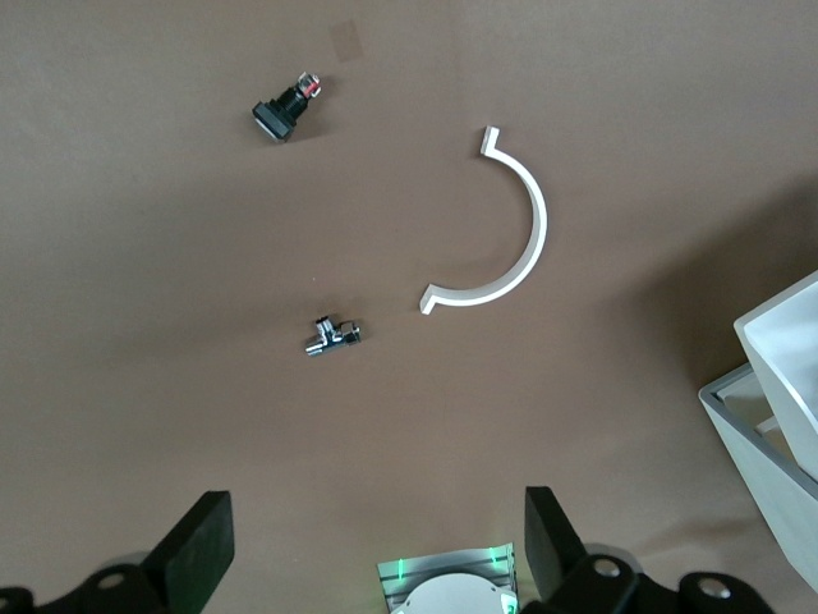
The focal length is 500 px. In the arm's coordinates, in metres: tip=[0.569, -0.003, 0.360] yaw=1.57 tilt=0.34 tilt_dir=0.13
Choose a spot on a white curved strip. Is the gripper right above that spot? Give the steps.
White curved strip: pixel (436, 294)
Spot straight below the gripper: (383, 224)
Gap right in the picture ≈ 0.051 m
Gap up in the picture ≈ -0.073 m
Picture right, in the arm's axes = (cos(yaw), sin(yaw)) = (cos(1.57), sin(1.57)) = (0.001, 1.000)
Picture up, in the arm's axes = (-sin(yaw), cos(yaw)) = (-1.000, 0.001)
Move = gap right * picture right + gap up * picture up = 0.051 * (0.001, 1.000) + (-0.073) * (-1.000, 0.001) = (0.073, 0.051) m
Target = tip + move = (0.569, -0.003) + (0.073, 0.051) = (0.642, 0.048) m
Distance to move = sqrt(0.073^2 + 0.051^2) = 0.089 m
Lined up (within 0.02 m)? 0.089 >= 0.02, so no
